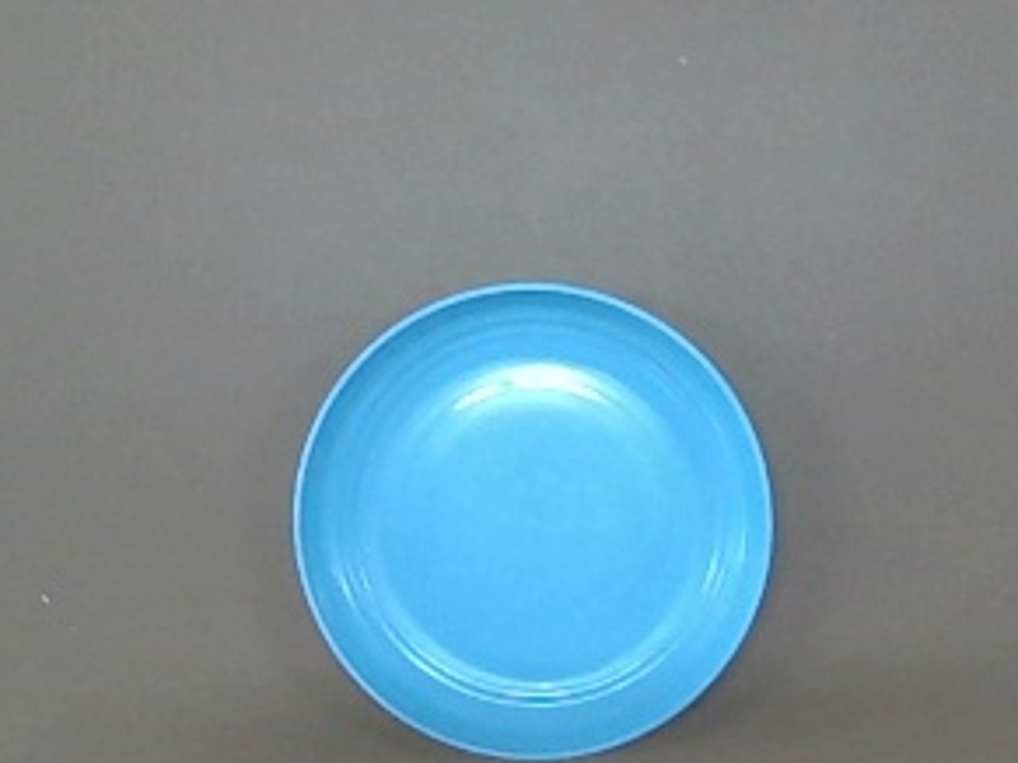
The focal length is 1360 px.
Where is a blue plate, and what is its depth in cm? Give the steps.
Location: (533, 519)
Opposite edges: (292, 523), (771, 523)
Size in the image = 771 − 292 = 479 px
Physical size ≈ 19.7 cm
Distance from the camera = focal length × physical size / size in the image = 1360 × 19.7 / 479 = 55.9 cm
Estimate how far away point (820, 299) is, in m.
0.57
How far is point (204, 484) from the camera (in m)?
0.59
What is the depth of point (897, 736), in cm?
58.4
